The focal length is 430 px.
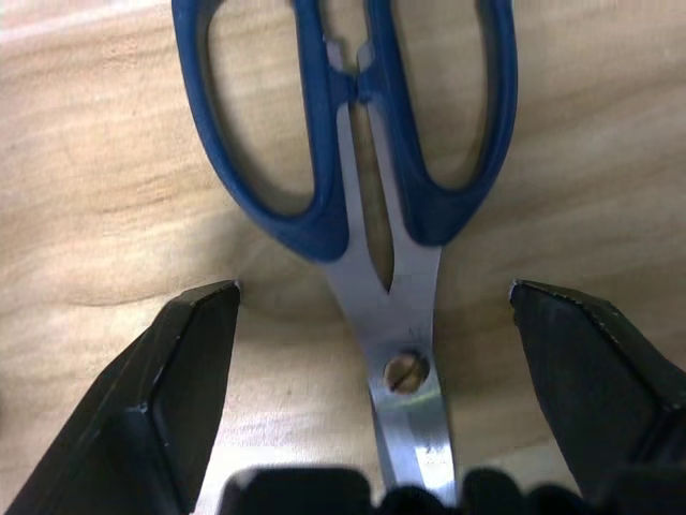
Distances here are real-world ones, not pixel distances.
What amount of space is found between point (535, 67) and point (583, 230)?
0.147ft

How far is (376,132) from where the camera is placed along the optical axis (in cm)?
10.4

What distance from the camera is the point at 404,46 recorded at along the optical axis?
110 mm

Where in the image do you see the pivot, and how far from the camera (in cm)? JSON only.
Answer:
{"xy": [408, 371], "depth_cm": 10.4}

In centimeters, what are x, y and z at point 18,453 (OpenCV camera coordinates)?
(-8.6, 5.1, 11.1)

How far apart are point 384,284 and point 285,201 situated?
3.3 cm

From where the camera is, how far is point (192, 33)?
0.340ft

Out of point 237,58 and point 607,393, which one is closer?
point 607,393

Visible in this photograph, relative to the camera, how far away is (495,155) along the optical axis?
0.104 metres

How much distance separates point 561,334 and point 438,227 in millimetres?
36

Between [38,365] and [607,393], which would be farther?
[38,365]

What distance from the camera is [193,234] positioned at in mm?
110

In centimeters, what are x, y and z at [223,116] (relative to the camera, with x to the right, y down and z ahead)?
(-3.1, -3.7, 11.0)

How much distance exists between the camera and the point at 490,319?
0.354 ft

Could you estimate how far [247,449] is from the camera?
0.110 metres

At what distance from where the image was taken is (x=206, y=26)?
108 mm

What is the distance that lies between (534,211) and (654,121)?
4.1cm

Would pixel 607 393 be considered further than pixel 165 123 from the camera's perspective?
No
